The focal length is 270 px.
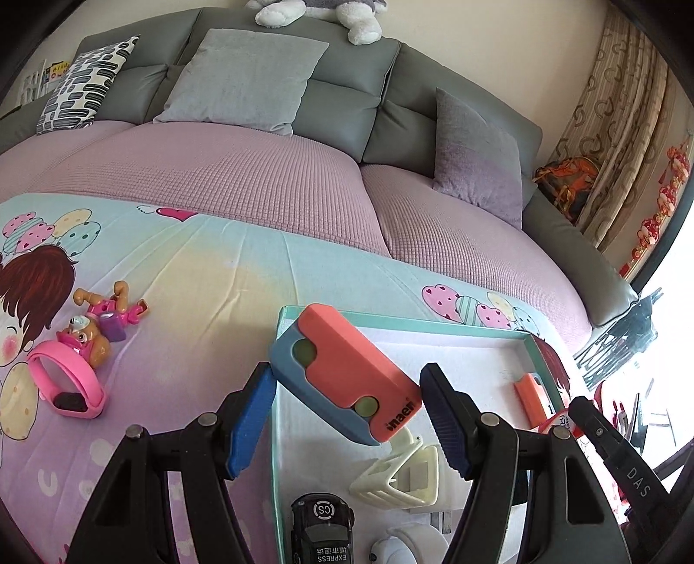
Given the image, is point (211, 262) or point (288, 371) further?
point (211, 262)

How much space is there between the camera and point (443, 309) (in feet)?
0.941

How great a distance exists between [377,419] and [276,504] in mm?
65

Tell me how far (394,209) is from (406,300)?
0.999 feet

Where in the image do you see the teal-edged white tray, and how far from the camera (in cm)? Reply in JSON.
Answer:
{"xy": [434, 330], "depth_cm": 22.6}

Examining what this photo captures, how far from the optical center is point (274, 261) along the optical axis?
249 millimetres

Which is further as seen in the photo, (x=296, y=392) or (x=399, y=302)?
(x=399, y=302)

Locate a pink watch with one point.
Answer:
(65,382)

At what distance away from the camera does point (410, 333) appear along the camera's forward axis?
22.2cm

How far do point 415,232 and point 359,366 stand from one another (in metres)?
0.388

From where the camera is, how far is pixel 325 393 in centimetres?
10.9

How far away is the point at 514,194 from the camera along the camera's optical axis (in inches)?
28.72

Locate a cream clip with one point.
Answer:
(399, 473)

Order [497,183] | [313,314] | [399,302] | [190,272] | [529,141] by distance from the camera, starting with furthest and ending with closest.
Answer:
[529,141] → [497,183] → [399,302] → [190,272] → [313,314]

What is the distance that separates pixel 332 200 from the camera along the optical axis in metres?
0.406

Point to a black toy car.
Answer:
[323, 529]

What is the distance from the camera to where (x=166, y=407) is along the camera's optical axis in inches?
5.05

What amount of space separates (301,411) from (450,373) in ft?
0.455

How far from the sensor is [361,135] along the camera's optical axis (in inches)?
29.03

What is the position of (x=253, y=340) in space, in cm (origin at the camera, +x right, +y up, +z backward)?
(-6.7, -3.0, -18.5)

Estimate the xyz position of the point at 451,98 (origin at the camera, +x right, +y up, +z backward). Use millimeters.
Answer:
(348, 659, -641)
